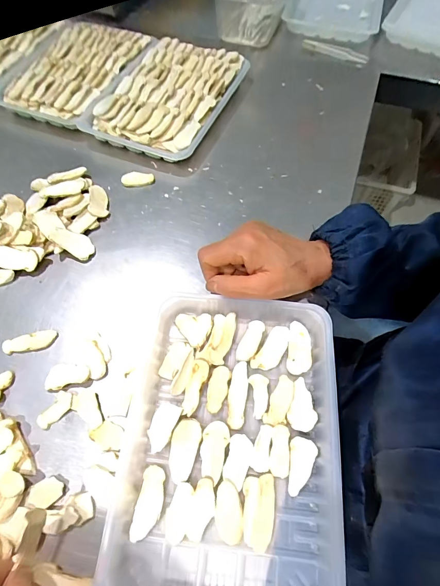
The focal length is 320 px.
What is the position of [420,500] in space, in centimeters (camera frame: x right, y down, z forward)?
(10.0, 10.3, 15.9)

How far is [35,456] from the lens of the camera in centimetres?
26.3

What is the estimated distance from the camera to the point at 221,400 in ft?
0.895

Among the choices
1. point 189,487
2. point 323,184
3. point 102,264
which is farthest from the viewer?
point 323,184

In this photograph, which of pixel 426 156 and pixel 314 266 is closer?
pixel 314 266

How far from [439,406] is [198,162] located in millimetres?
358

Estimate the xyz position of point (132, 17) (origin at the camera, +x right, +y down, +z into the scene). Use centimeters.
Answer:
(-15.8, -50.0, 59.3)

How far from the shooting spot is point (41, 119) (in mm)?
445

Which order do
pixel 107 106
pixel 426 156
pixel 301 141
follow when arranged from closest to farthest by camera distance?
1. pixel 107 106
2. pixel 301 141
3. pixel 426 156

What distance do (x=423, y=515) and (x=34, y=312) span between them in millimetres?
342

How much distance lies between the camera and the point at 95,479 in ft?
0.814

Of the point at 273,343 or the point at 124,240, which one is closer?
the point at 273,343

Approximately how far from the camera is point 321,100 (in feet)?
1.778

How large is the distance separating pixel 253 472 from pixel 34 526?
0.155m

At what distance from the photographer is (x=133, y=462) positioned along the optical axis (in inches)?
9.69

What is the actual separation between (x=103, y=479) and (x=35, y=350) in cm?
13.5

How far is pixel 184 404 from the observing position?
0.272m

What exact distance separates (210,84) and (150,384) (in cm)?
39.1

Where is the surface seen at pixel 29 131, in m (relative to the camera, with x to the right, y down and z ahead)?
(-0.266, -0.225, 0.454)

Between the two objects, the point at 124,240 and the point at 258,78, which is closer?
the point at 124,240

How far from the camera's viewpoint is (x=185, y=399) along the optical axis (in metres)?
0.274

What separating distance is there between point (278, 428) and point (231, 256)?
150mm

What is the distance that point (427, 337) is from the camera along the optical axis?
211mm
